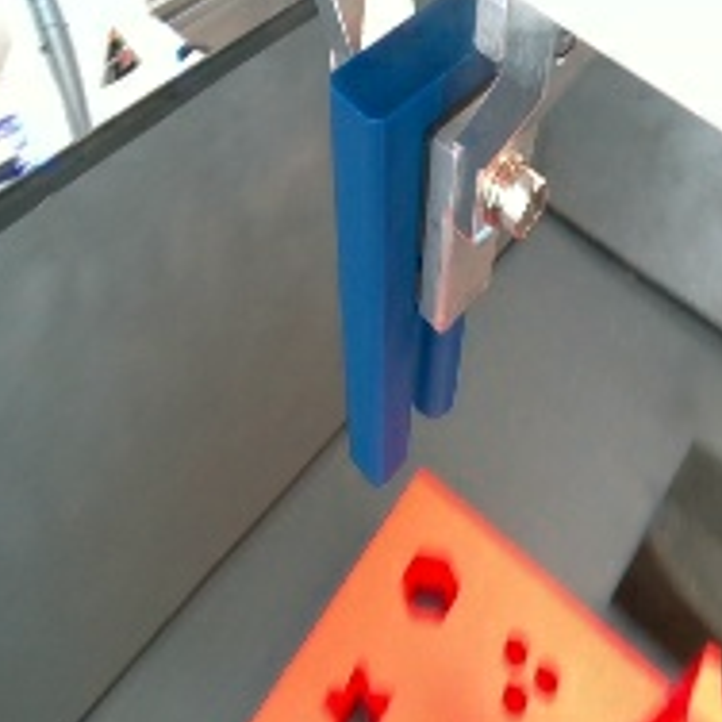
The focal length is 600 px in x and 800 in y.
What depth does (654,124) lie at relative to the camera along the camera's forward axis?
0.537 meters

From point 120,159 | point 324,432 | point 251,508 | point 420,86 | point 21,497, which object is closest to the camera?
point 420,86

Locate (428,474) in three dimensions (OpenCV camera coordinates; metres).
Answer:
(0.051, 0.065, 0.456)

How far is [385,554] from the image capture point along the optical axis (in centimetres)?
37.1

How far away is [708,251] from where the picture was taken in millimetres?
510

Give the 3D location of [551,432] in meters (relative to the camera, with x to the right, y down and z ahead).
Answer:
(0.151, 0.042, 0.470)

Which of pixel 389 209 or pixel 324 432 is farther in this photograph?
pixel 324 432

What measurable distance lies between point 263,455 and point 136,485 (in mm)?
88

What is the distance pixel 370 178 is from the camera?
11.7 cm

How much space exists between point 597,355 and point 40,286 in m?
0.419

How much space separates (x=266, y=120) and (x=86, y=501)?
22.9 cm

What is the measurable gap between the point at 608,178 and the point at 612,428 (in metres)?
0.191

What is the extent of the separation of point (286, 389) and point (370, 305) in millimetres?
311

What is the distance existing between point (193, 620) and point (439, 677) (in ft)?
0.569

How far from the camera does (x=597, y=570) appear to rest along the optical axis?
1.358ft

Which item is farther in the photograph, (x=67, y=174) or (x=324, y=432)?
(x=324, y=432)

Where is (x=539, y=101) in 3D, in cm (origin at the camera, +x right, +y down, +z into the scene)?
(3.2, -3.4, 10.6)

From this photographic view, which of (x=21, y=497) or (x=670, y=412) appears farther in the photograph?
(x=670, y=412)

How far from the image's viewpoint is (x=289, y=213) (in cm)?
44.7

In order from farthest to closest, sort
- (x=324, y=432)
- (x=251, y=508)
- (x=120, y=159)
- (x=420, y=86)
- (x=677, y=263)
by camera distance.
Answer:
(x=677, y=263) → (x=324, y=432) → (x=251, y=508) → (x=120, y=159) → (x=420, y=86)

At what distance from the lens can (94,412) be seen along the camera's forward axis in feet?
1.237

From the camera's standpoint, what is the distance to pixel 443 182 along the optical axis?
0.387ft

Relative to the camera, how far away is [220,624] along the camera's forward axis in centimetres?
40.5
